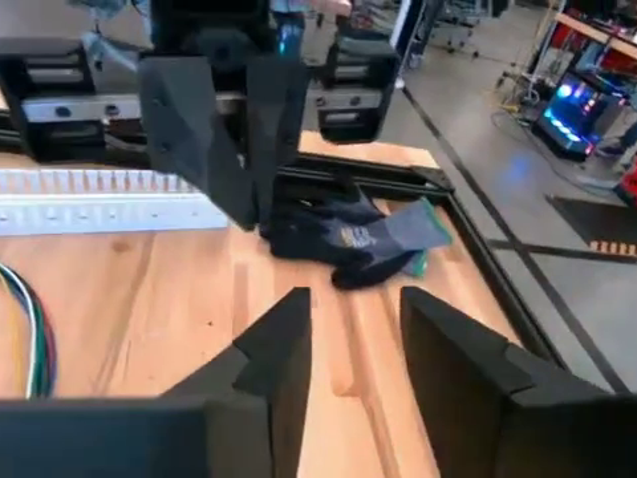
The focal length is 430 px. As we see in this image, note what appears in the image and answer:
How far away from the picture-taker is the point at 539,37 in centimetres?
361.8

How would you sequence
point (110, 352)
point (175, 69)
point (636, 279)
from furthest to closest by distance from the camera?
point (636, 279)
point (110, 352)
point (175, 69)

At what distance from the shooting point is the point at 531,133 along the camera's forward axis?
10.886ft

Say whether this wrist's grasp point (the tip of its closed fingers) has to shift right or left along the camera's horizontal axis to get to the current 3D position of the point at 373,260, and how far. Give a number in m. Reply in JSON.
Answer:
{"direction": "right", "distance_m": 0.054}

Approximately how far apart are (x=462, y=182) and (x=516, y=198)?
328mm

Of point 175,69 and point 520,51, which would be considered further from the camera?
point 520,51

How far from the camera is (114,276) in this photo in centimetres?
41.7

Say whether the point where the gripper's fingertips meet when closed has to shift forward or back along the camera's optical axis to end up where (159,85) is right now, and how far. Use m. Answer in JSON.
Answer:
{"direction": "forward", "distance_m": 0.066}

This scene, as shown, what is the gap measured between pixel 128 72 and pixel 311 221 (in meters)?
0.35

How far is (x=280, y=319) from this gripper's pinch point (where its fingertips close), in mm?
31

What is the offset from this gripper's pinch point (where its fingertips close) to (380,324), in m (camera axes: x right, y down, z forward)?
(0.055, 0.071, 0.342)

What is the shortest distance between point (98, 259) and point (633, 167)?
326.2 centimetres

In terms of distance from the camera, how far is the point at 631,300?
1.93 m

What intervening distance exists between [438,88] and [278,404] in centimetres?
395.1

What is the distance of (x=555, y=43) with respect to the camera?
3.73 metres

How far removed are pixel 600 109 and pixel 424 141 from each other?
51.62 inches

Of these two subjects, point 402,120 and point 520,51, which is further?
point 520,51

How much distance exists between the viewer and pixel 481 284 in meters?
0.54

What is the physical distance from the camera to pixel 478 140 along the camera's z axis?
2976mm

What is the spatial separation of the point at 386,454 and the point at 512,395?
32.5cm

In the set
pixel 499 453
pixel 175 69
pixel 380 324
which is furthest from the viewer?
pixel 380 324

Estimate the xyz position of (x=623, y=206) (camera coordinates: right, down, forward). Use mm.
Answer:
(1919, -205, 2701)

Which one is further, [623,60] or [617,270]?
[623,60]

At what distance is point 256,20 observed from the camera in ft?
0.64

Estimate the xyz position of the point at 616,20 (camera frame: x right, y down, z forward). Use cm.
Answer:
(220.0, -161.3, 315.4)

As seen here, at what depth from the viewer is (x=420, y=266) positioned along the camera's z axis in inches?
20.57

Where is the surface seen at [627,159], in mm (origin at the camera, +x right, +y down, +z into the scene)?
(2231, -571, 3096)
